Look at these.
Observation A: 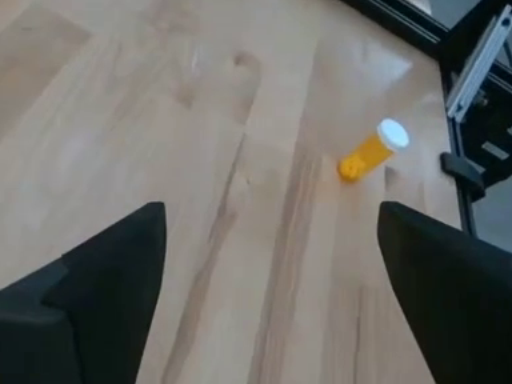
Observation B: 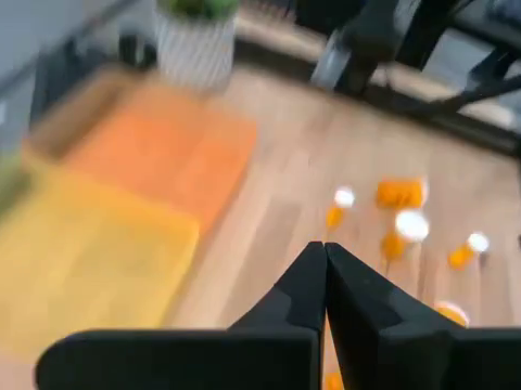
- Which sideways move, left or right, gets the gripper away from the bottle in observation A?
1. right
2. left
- 2
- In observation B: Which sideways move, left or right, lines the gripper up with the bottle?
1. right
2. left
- 1
